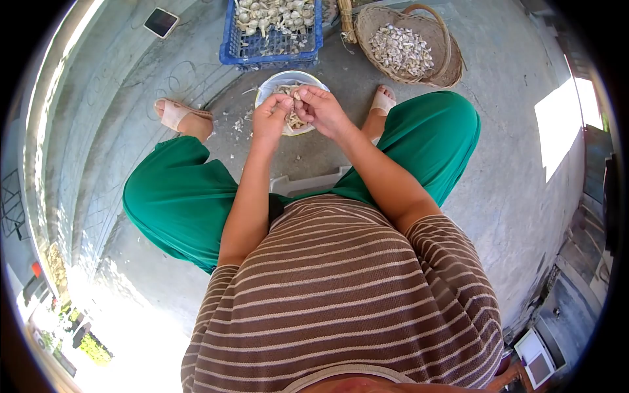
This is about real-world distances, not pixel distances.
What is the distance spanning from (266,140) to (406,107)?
0.311 metres

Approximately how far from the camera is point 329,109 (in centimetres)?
33.9

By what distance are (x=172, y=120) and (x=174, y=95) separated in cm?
13.1

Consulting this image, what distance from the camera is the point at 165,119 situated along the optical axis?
50.4 centimetres

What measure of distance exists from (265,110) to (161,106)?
448mm

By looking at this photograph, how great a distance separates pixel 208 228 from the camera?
342 millimetres

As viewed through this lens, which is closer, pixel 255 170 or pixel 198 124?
pixel 255 170

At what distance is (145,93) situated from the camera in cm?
51.6

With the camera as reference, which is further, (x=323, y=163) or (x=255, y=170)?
(x=323, y=163)

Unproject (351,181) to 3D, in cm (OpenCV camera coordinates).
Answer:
(9.9, -5.7, 47.5)

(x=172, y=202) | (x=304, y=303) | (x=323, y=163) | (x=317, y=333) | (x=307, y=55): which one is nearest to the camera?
(x=317, y=333)

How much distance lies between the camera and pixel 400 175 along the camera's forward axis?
1.119 ft

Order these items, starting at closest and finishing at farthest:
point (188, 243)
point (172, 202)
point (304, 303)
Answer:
point (304, 303)
point (172, 202)
point (188, 243)

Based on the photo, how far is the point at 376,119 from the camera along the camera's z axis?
64.4 centimetres

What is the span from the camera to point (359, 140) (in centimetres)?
34.9

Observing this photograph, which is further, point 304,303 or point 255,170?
point 255,170

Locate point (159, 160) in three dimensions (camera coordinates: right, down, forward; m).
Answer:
(-0.274, -0.081, 0.285)

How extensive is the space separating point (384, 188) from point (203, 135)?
0.548m

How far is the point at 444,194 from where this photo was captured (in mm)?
363

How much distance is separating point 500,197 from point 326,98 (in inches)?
51.81

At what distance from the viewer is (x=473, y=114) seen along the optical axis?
26.6 centimetres

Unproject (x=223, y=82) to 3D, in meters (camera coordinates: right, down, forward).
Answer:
(-0.288, -0.407, 0.536)

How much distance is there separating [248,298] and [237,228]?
6.72 inches
